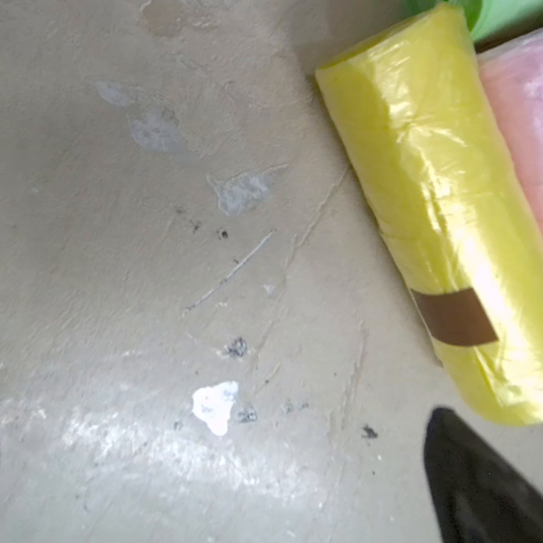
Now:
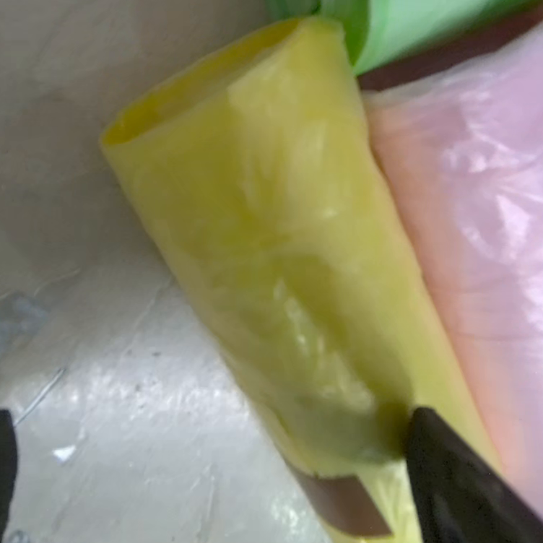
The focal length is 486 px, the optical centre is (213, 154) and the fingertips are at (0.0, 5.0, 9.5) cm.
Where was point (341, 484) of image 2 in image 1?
[461, 297]
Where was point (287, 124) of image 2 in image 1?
[435, 53]
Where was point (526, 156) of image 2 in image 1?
out of view
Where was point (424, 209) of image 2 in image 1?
[515, 127]
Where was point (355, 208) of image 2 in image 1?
[470, 109]
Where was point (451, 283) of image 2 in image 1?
[534, 178]
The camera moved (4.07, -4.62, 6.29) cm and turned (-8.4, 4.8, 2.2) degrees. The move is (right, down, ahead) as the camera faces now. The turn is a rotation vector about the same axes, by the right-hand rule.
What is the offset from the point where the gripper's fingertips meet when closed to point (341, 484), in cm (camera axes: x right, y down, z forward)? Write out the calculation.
Match in image 1: (461, 297)
Lens distortion: small
Corrected for the turn = (461, 297) rotated by (8.4, -4.8, -2.2) degrees = (409, 210)
Shift in y = 210 - 484 = -274 px
Pixels from centre = 210 - 154 = 56 px
Depth = (focal length * move down - pixels from centre * move ahead) / shift = (486 * (-4.62) - 56 * 6.29) / (-274) = (-2245.32 - 352.24) / (-274) = -2597.56 / (-274) = 9.5 cm
Right of the camera ~ 2.5 cm
Down from the camera ~ 6.1 cm
Offset = (right, down, depth) - fingertips = (2.5, 6.1, 9.5) - (0.0, 5.0, 9.5) = (2.5, 1.1, 0.0) cm
Between the fingers? maybe
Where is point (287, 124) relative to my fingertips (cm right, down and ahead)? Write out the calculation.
Match in image 1: (435, 53)
Lens distortion: small
Corrected for the turn = (435, 53) rotated by (8.4, -4.8, -2.2) degrees = (390, -27)
Shift in y = -27 - 124 = -151 px
Pixels from centre = -27 - 154 = -181 px
Depth = (focal length * move down - pixels from centre * move ahead) / shift = (486 * (-4.62) - (-181) * 6.29) / (-151) = (-2245.32 - (-1138.49)) / (-151) = -1106.83 / (-151) = 7.3 cm
Right of the camera = (x - centre x) * depth / focal length = (287 - 213) * 7.3 / 486 = 1.1 cm
Down from the camera = (y - centre y) * depth / focal length = (124 - 154) * 7.3 / 486 = -0.5 cm
Offset = (right, down, depth) - fingertips = (1.1, -0.5, 7.3) - (0.0, 5.0, 9.5) = (1.1, -5.5, -2.2) cm
Between the fingers? no
